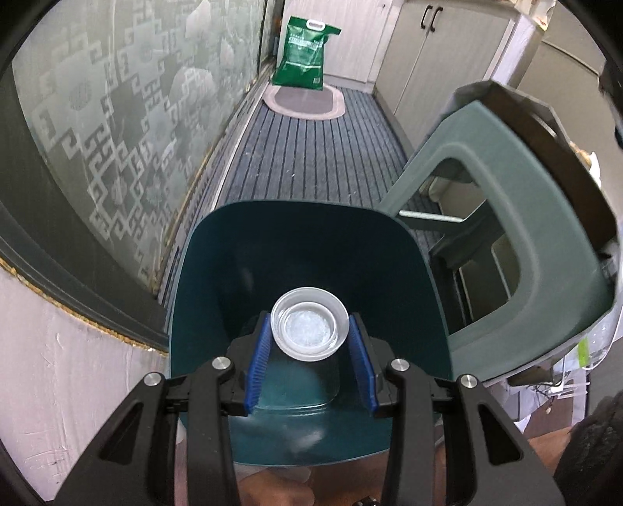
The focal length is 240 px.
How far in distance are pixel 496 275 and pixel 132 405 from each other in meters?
0.63

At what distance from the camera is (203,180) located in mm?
440

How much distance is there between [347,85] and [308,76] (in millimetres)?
296

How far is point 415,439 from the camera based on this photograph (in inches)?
1.74

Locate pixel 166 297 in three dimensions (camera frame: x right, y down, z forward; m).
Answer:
(-0.222, 0.062, 0.322)

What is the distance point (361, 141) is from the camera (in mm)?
821

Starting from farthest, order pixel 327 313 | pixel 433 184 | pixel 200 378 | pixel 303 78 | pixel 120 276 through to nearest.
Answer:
pixel 303 78 > pixel 433 184 > pixel 120 276 > pixel 327 313 > pixel 200 378

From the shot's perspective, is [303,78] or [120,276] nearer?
[120,276]

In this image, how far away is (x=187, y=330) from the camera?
171mm

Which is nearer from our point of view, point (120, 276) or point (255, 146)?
point (120, 276)

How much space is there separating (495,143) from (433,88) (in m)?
0.69

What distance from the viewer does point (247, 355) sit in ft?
0.28

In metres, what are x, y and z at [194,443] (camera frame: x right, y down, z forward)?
(-0.029, 0.048, 0.042)

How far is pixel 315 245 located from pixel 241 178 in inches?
17.37

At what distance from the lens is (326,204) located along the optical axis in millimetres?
230

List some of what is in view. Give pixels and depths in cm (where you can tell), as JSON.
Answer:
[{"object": "open bin", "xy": [203, 272], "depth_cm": 21.7}, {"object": "clear cup", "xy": [309, 325]}]

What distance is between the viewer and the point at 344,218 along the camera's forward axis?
9.68 inches

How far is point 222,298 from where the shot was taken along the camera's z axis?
0.29 meters
